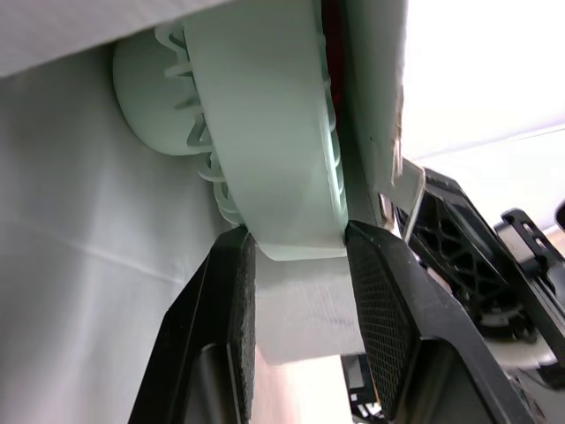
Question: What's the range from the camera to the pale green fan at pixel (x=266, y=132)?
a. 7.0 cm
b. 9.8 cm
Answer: a.

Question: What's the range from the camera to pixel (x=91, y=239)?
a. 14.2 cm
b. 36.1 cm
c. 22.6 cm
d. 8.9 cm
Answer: d.

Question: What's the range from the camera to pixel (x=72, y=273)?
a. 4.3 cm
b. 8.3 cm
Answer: b.

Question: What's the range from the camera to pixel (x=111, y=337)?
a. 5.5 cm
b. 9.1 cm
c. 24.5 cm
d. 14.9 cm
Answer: b.

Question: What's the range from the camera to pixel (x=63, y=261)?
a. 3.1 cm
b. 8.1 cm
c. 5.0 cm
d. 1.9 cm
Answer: b.

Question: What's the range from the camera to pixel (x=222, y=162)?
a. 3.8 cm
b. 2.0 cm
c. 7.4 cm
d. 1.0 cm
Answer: c.

